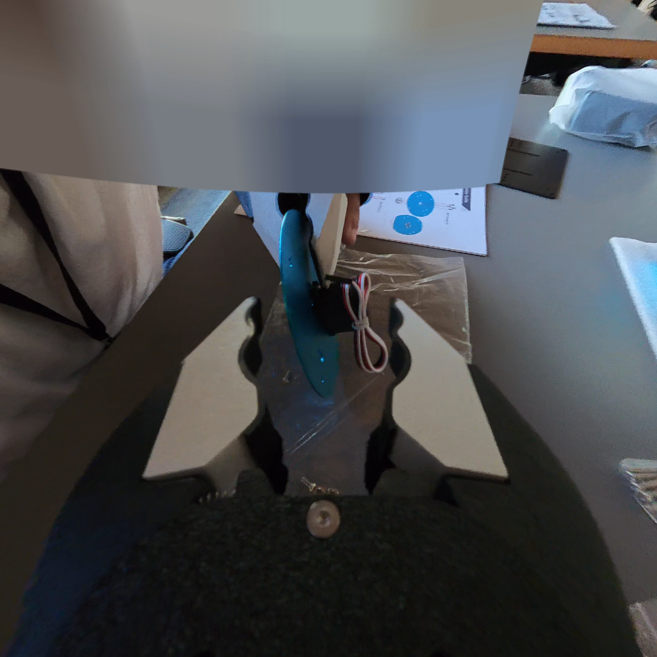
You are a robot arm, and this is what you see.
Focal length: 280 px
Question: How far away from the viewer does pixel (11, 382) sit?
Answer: Pixel (11, 382) sits about 20.1 cm away.

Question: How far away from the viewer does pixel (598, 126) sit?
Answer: Pixel (598, 126) sits about 39.4 cm away.

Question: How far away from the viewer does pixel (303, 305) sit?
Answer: Pixel (303, 305) sits about 15.7 cm away.

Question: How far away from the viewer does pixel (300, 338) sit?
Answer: Pixel (300, 338) sits about 14.9 cm away.

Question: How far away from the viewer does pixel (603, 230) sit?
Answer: Pixel (603, 230) sits about 30.4 cm away.

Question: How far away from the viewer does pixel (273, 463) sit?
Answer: Pixel (273, 463) sits about 18.6 cm away.

